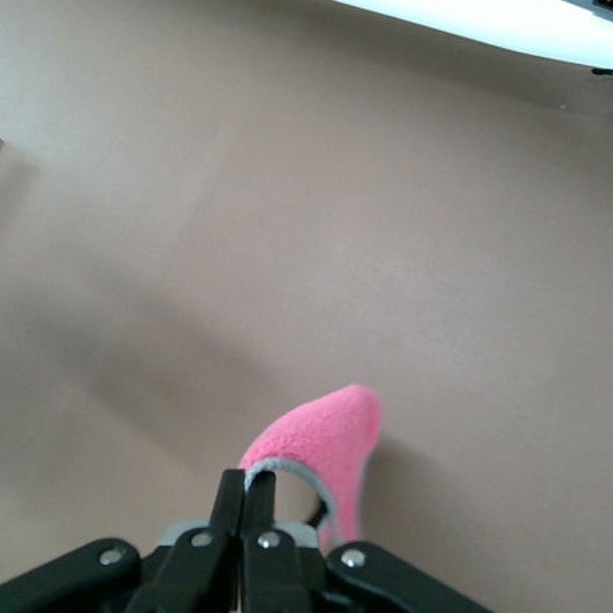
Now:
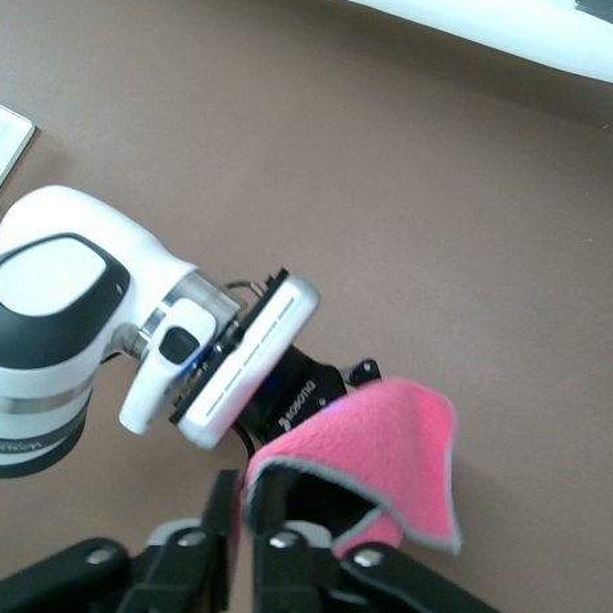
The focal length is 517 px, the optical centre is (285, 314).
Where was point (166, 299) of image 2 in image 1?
moved
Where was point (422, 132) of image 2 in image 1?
[381, 122]
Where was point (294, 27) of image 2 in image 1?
[250, 22]
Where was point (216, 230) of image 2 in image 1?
[182, 233]
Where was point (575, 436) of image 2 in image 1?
[545, 421]
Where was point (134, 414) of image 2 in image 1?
moved
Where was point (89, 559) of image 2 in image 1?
on the gripper
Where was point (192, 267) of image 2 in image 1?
moved
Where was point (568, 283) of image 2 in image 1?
[532, 267]
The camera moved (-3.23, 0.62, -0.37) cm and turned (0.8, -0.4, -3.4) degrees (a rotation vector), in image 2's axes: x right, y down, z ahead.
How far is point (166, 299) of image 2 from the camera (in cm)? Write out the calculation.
In image 1: it moved, so can't triangulate
Depth: about 34.4 cm
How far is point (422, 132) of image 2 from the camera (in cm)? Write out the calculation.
In image 1: (381, 122)
Lens distortion: small
Corrected for the turn = (381, 122) rotated by (-0.8, 0.4, 3.4) degrees = (395, 136)
Shift in x = 395 - 422 = -27 px
Pixels from centre = 395 - 285 = 110 px
Depth = (focal length * move right - pixels from centre * move ahead) / shift = (517 * (-3.23) - 110 * (-0.37)) / (-27) = (-1669.91 - (-40.7)) / (-27) = -1629.21 / (-27) = 60.3 cm
